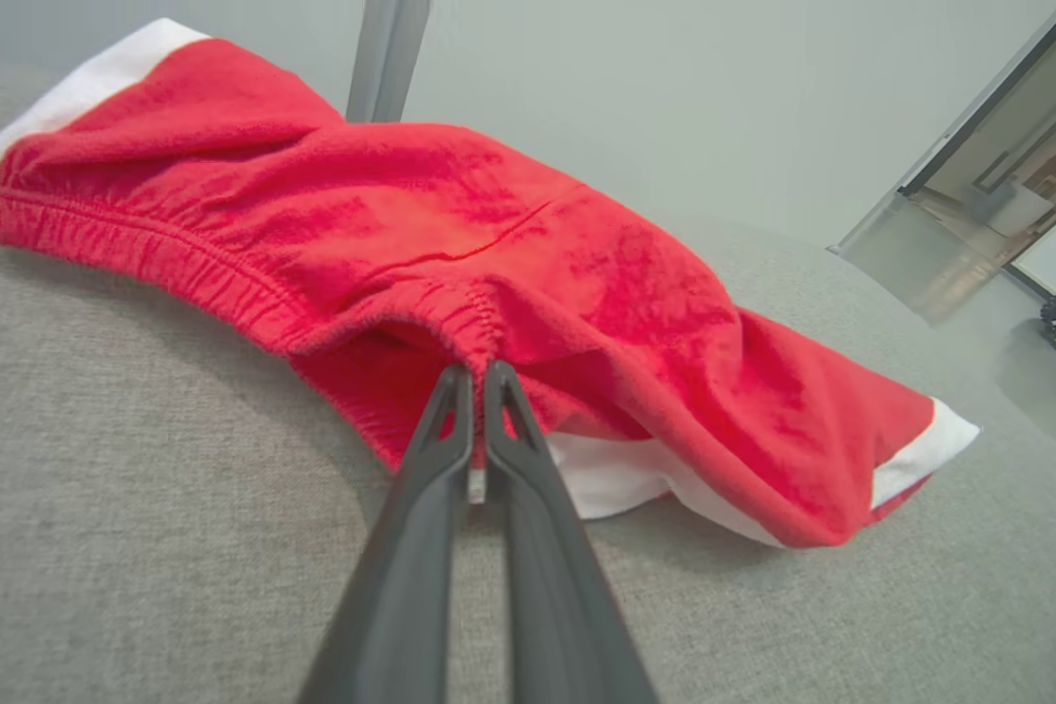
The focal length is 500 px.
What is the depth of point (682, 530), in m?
0.17
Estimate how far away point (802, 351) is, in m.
0.19
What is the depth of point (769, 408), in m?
0.18
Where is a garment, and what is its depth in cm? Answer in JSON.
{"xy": [461, 233], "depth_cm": 16.9}
